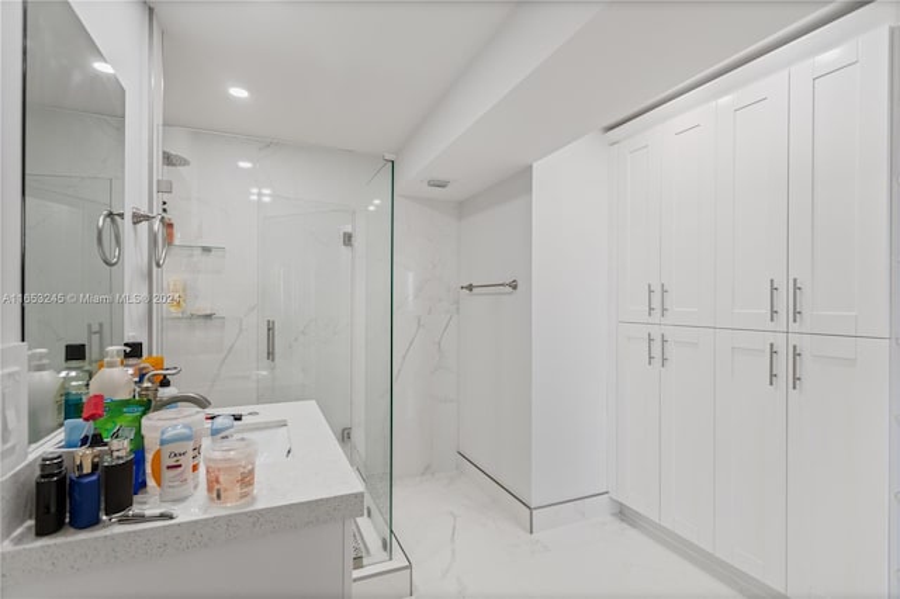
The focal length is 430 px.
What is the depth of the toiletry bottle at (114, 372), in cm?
100.1
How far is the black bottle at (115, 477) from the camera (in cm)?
81.1
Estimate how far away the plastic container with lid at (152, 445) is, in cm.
92.8
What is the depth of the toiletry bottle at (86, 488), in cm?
76.6
